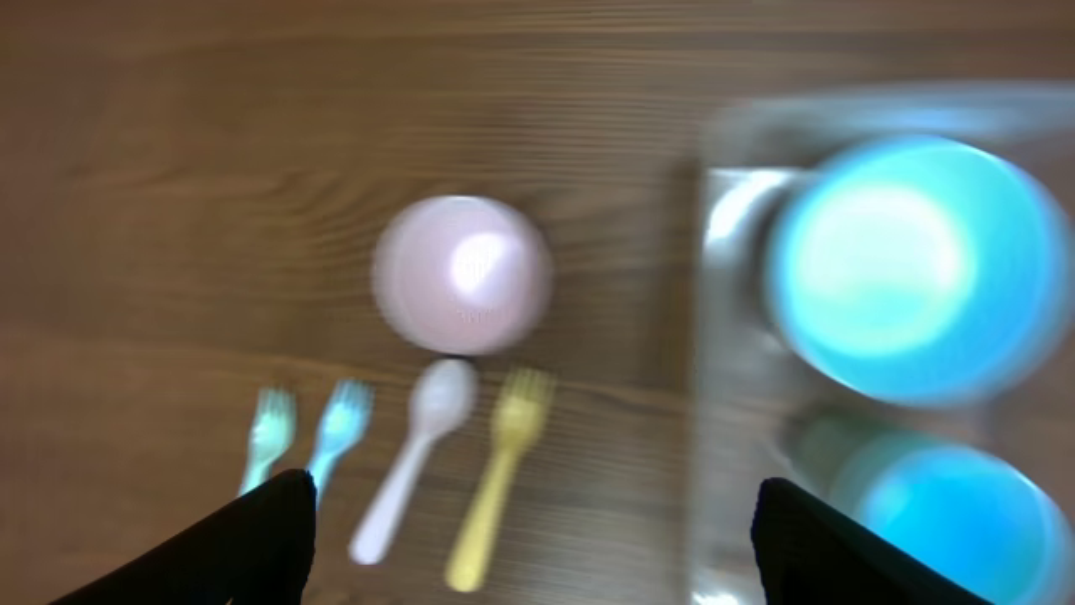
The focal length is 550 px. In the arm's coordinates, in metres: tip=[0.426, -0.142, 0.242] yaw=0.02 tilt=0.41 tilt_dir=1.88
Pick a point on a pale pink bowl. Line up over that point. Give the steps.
Pale pink bowl: at (461, 259)
Going straight down, the gripper lands at: (587, 334)
Offset right in the picture ≈ -0.059 m
Offset up in the picture ≈ 0.044 m
Picture right, in the arm's axes = (cos(yaw), sin(yaw)) = (cos(0.02), sin(0.02)) = (1.000, 0.020)
Picture up, in the arm's axes = (-sin(yaw), cos(yaw)) = (-0.020, 1.000)
Move = offset right × picture right + offset up × picture up = -0.059 × (1.000, 0.020) + 0.044 × (-0.020, 1.000) = (-0.060, 0.043) m
New position = tip + move = (0.426, -0.142) + (-0.060, 0.043) = (0.366, -0.099) m
Length of the move = √((-0.060)² + 0.043²) = 0.074 m
Already lined up (within 0.02 m)? 0.074 ≥ 0.02, so no
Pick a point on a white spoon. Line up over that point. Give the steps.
White spoon: at (445, 389)
Going straight down, the gripper lands at: (587, 334)
Offset right in the picture ≈ -0.090 m
Offset up in the picture ≈ -0.036 m
Picture right, in the arm's axes = (cos(yaw), sin(yaw)) = (cos(0.02), sin(0.02)) = (1.000, 0.020)
Picture up, in the arm's axes = (-sin(yaw), cos(yaw)) = (-0.020, 1.000)
Move = offset right × picture right + offset up × picture up = -0.090 × (1.000, 0.020) + (-0.036) × (-0.020, 1.000) = (-0.089, -0.038) m
New position = tip + move = (0.426, -0.142) + (-0.089, -0.038) = (0.337, -0.180) m
Length of the move = √((-0.089)² + (-0.038)²) = 0.097 m
Already lined up (within 0.02 m)? 0.097 ≥ 0.02, so no
